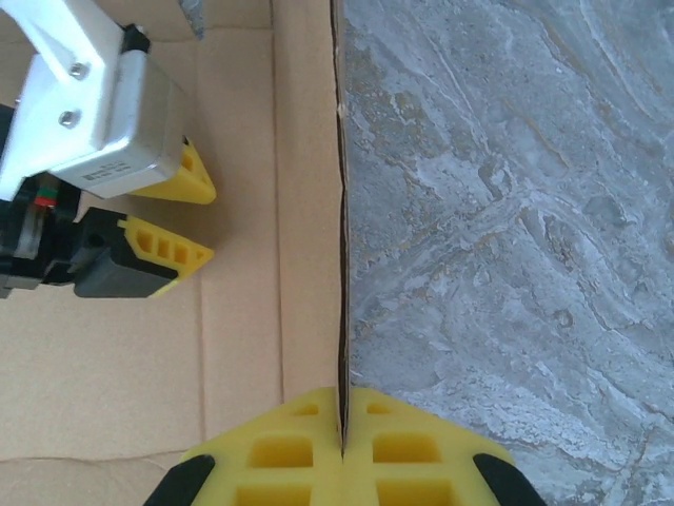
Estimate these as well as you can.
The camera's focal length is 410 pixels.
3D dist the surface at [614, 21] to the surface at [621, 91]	4.9 cm
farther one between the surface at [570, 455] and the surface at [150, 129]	the surface at [570, 455]
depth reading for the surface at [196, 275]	26.2 cm
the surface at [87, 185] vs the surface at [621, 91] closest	the surface at [87, 185]
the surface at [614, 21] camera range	28.3 cm
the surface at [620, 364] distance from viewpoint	27.6 cm
